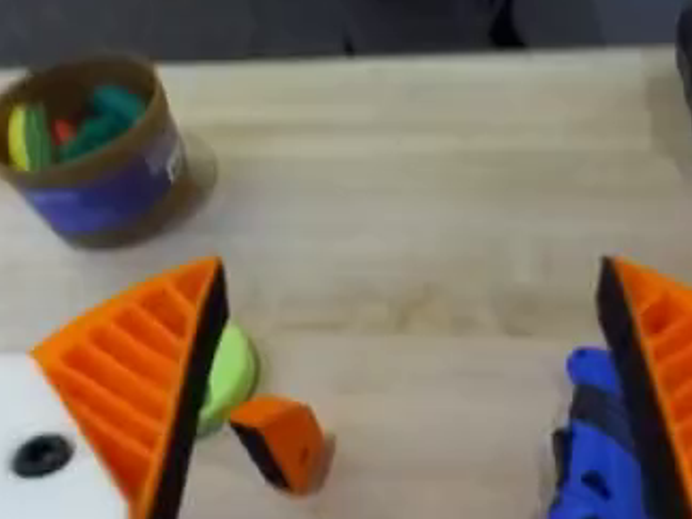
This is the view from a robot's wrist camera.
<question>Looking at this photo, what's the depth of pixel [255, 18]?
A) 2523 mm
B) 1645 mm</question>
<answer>A) 2523 mm</answer>
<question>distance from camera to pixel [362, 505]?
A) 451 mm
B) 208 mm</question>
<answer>A) 451 mm</answer>
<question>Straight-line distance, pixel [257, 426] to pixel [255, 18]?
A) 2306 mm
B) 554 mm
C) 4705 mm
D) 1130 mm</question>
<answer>A) 2306 mm</answer>
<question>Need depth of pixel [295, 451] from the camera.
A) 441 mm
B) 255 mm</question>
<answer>A) 441 mm</answer>
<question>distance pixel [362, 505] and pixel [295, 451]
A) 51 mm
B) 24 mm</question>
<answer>A) 51 mm</answer>
